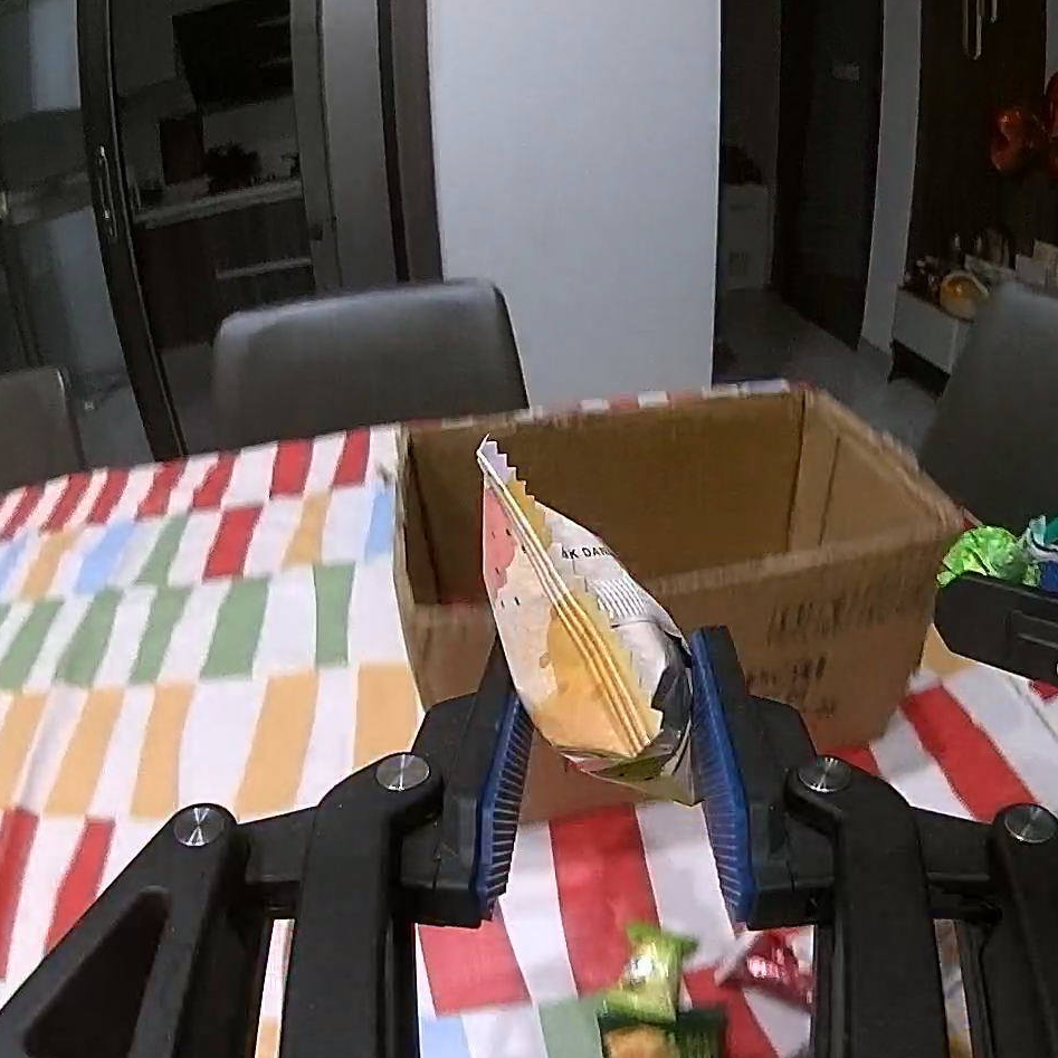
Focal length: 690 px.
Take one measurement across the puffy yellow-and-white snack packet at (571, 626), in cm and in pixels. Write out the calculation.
Physical size ≈ 2.4 cm
Endpoints: (504, 647), (657, 600)
Apparent size = √((657 - 504)² + (647 - 600)²) = 160 px
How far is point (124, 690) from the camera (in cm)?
35.6
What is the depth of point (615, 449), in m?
0.366
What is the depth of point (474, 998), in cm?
22.3
